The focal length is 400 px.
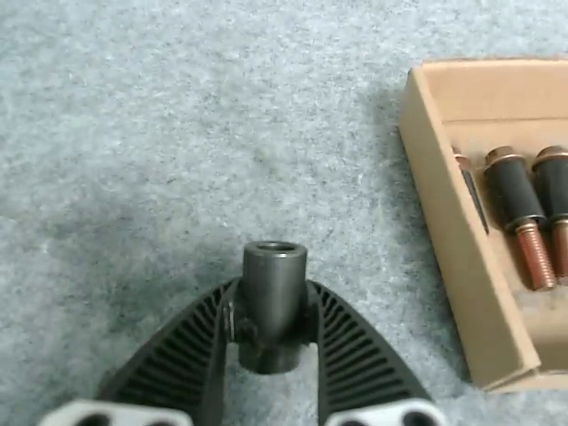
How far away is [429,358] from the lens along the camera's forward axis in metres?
0.163

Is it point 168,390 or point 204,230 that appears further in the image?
point 204,230

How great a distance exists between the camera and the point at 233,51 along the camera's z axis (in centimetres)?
27.5

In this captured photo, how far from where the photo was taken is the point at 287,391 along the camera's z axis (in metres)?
0.154

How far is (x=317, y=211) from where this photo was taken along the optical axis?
20.2 centimetres

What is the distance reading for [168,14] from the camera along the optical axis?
29.7 centimetres

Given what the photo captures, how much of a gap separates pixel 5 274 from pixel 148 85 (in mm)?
135

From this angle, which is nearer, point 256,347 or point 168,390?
point 168,390

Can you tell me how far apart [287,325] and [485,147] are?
0.571ft

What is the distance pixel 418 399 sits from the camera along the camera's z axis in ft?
0.253

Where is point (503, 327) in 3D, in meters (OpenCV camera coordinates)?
(0.069, 0.037, 0.132)

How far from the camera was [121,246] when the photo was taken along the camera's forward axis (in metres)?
0.187

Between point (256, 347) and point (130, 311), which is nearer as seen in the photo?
point (256, 347)

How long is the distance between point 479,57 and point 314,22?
120 millimetres

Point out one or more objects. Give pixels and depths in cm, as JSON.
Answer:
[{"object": "black sleeve", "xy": [273, 294], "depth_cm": 11.3}]

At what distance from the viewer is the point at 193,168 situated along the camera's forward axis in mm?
215

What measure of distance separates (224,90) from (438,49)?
0.508ft

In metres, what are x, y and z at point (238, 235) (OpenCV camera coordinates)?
(-0.027, 0.011, 0.192)
